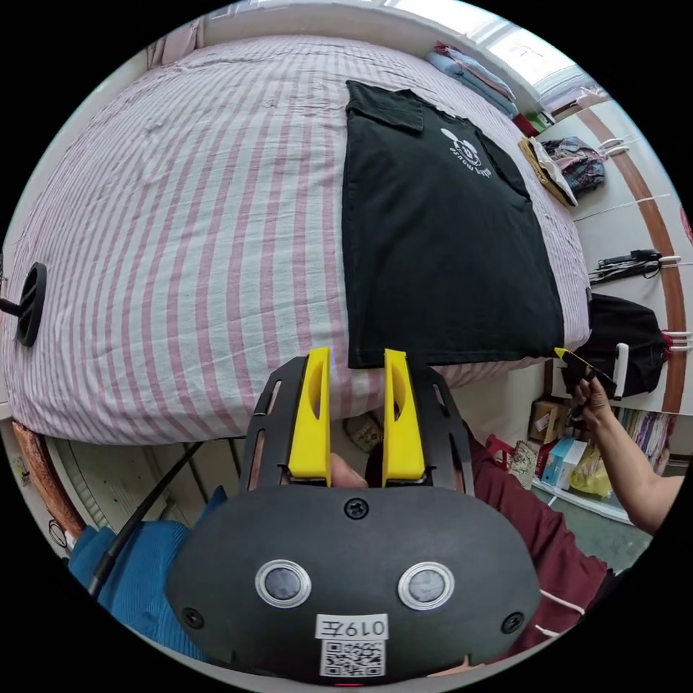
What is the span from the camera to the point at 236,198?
0.204m

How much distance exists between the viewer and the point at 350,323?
0.233 meters

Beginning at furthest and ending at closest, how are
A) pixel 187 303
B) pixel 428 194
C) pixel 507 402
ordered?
pixel 507 402, pixel 428 194, pixel 187 303

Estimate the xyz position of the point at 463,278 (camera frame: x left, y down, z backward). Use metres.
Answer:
(-0.184, -0.118, -0.286)

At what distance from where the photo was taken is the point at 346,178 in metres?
0.241

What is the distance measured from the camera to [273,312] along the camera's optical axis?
21.4 centimetres

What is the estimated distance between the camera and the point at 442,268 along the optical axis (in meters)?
0.276

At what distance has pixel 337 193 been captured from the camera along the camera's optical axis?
246 mm

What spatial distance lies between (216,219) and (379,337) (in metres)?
0.265

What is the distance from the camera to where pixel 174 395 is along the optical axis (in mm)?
180

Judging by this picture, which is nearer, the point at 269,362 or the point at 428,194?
the point at 269,362

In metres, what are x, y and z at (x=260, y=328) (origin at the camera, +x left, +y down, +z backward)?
(0.097, -0.025, -0.210)

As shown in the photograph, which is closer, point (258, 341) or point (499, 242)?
point (258, 341)

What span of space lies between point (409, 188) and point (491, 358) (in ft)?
1.047

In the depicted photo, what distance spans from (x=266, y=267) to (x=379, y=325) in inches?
6.00

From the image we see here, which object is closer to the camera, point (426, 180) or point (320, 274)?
point (320, 274)

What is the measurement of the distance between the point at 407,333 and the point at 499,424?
5.188 ft

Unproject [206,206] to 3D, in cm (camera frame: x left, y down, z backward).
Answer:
(19.3, -19.7, -19.1)

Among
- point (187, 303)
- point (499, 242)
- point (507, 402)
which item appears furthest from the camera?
point (507, 402)

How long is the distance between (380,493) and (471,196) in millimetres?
503

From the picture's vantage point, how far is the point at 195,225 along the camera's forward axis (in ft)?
0.618

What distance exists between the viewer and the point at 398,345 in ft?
0.829

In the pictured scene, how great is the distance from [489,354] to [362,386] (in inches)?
9.17
